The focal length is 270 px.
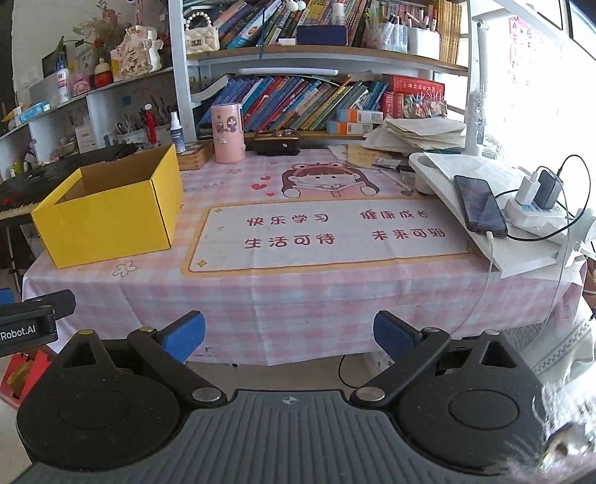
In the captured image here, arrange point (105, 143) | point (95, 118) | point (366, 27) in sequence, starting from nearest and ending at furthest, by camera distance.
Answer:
point (366, 27) < point (95, 118) < point (105, 143)

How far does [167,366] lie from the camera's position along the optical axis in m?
0.066

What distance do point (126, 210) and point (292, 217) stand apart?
0.272 m

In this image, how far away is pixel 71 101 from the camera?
0.726 metres

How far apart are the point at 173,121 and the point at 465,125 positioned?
814mm

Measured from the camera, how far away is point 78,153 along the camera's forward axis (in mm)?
819

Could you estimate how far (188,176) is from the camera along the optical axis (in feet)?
2.181

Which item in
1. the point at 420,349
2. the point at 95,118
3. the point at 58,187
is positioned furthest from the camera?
the point at 95,118

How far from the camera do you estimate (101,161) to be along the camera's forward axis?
0.736 metres

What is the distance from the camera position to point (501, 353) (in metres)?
0.064

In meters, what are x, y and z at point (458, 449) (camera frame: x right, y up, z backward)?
(0.032, -0.038, -0.034)

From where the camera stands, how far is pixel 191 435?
0.042m

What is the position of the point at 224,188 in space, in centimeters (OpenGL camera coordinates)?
(-13.7, 13.0, -59.2)

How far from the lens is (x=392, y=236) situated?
16.66 inches

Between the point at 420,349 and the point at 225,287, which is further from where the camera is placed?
the point at 225,287

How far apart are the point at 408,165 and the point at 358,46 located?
17.57 inches

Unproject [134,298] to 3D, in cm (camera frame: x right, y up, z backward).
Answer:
(-22.6, -7.6, -36.3)

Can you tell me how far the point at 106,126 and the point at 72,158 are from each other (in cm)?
18.8

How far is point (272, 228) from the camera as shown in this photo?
0.453 m

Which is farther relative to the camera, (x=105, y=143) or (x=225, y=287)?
(x=105, y=143)

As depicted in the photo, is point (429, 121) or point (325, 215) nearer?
point (325, 215)

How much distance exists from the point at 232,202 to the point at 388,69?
83.0 cm

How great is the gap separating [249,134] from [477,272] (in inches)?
29.35
